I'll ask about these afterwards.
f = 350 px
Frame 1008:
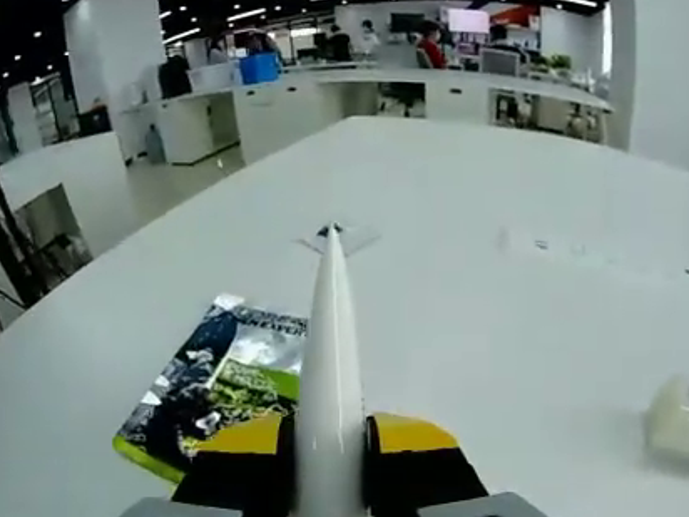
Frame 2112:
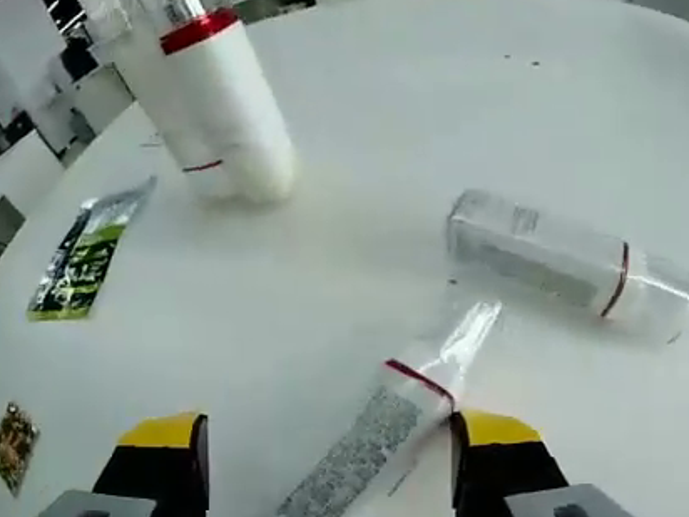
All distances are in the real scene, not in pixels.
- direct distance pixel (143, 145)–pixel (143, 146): 0.2 inches
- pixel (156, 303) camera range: 8.5 inches
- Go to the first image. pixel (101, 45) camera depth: 115.0 inches
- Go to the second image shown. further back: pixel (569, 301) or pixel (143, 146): Pixel (143, 146)
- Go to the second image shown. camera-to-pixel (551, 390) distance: 5.1 inches
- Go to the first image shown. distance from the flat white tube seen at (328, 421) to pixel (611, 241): 15.2 inches
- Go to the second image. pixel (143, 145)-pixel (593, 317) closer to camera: Pixel (593, 317)
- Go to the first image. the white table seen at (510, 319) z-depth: 9.6 inches
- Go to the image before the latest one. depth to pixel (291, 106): 97.4 inches
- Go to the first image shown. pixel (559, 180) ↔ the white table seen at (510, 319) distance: 14.0 inches
